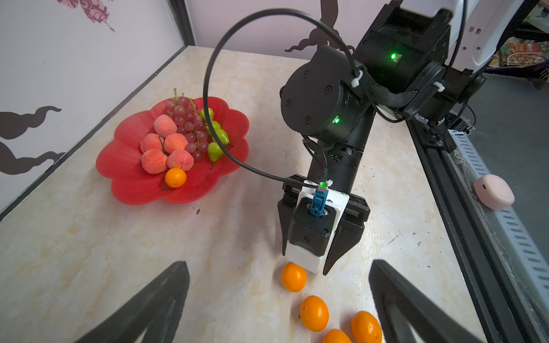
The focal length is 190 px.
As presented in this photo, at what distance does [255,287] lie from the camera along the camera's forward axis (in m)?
0.26

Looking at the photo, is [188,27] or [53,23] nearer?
[53,23]

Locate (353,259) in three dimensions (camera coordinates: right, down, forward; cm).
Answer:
(11.3, 13.4, 28.5)

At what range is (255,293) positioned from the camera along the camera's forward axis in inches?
10.01

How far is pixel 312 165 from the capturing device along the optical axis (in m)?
0.24

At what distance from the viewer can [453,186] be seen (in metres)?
0.37

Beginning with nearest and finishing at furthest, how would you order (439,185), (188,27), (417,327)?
1. (417,327)
2. (439,185)
3. (188,27)

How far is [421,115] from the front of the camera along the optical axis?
1.533 feet

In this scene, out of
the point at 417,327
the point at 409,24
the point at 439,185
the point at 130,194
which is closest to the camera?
the point at 417,327

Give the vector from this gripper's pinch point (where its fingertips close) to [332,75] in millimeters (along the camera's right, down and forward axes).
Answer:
(45, -116, 62)

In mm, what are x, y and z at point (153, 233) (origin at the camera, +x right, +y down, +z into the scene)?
(-192, 103, 295)

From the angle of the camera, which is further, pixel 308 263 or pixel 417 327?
pixel 308 263

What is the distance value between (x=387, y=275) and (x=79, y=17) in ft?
2.22

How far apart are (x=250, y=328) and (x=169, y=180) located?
23.5 cm

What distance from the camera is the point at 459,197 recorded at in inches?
13.91

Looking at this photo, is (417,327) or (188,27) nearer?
(417,327)

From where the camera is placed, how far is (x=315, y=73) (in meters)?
0.17

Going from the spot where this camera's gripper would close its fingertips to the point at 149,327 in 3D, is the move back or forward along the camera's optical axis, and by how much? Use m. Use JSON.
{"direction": "back", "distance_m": 0.020}

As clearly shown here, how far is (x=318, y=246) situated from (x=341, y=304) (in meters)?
0.17

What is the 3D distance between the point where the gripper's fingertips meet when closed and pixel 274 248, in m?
0.21

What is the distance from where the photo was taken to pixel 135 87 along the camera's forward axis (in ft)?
1.82

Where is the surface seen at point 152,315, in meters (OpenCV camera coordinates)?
(-0.047, 0.054, 0.072)

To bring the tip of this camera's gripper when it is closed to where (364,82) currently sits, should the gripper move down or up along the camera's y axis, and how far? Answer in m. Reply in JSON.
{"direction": "up", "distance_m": 0.116}

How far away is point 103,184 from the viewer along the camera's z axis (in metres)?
0.34

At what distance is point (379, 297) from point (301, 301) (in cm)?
20.1

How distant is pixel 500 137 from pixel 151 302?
69.7 cm

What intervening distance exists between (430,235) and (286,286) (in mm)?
248
